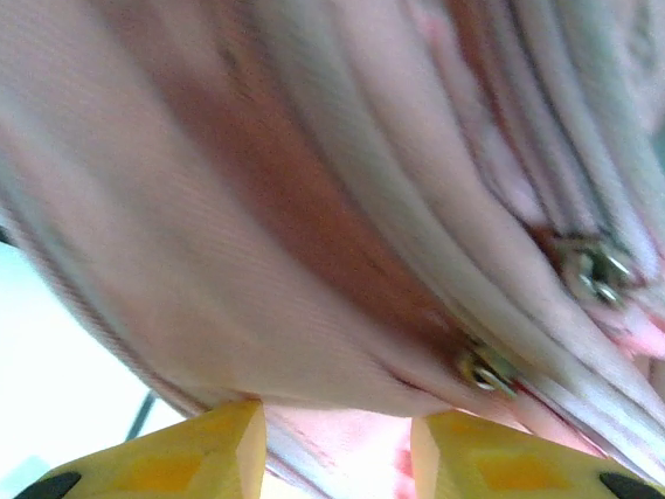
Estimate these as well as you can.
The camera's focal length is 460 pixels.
**I want to know how far pixel (194,372) is from pixel (413,300).
Options: 74mm | 26mm | 44mm**
44mm

**I want to know how far pixel (476,282) is from pixel (304,413).
Options: 76mm | 225mm | 44mm | 131mm**
44mm

**I want to know how far pixel (276,413) is from pixel (514,379).
Options: 74mm | 45mm**
45mm

